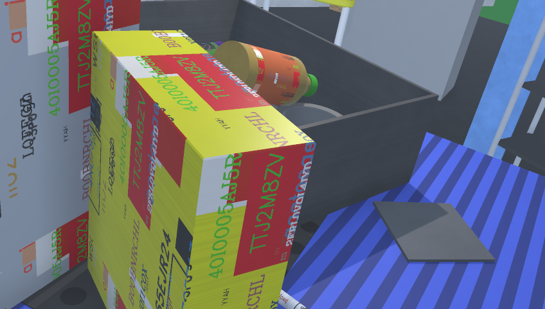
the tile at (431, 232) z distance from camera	612 mm
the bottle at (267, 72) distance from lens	637 mm
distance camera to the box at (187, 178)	275 mm
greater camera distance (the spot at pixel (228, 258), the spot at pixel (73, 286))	the spot at pixel (73, 286)
